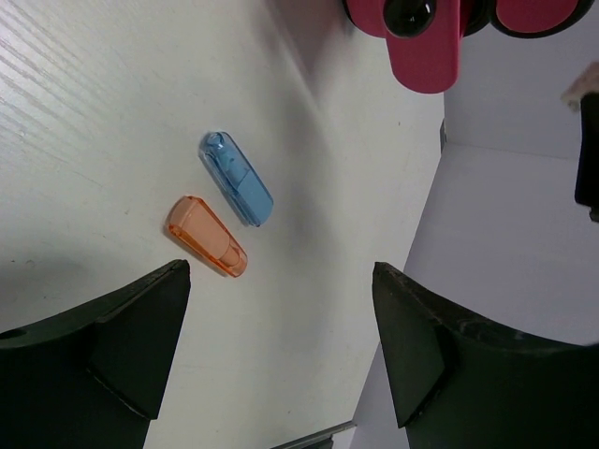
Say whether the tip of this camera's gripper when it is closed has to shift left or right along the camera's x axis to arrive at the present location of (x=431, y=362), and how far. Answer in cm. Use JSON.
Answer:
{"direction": "right", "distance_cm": 3.7}

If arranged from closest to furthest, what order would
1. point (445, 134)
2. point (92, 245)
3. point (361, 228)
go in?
point (92, 245) < point (361, 228) < point (445, 134)

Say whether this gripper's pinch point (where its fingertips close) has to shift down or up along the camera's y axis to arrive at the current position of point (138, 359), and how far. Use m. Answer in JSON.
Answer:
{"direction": "down", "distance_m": 0.021}

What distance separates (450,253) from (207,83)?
0.797 m

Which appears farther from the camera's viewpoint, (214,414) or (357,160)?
(357,160)

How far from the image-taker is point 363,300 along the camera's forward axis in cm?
63.1

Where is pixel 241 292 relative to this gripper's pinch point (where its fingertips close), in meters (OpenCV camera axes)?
(-0.037, 0.037, 0.156)

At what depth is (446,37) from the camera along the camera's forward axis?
237 millimetres

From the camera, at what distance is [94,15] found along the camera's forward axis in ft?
0.515

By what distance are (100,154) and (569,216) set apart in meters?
0.946

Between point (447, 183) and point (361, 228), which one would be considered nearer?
point (361, 228)

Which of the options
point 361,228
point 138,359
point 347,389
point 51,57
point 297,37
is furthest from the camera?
point 347,389

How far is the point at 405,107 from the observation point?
0.564 m

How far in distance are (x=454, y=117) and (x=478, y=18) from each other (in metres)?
0.629

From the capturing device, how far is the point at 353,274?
0.545 m

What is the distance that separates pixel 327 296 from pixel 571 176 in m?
0.719

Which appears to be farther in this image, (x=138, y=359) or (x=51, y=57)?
(x=51, y=57)

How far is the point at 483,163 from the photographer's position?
0.920 meters

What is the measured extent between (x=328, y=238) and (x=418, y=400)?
0.343 m

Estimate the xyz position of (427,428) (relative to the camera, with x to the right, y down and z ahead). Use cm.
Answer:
(3.2, 4.8, 8.7)

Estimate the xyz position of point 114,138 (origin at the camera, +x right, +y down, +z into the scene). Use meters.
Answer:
(-0.087, -0.044, 0.179)

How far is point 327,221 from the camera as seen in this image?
41.8 centimetres

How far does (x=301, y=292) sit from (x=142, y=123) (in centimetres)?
26.7

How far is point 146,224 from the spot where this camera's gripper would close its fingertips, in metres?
0.098

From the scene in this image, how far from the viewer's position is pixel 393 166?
1.925ft

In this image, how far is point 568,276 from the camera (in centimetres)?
76.8

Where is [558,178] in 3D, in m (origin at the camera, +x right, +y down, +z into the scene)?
(0.614, -0.115, 0.840)
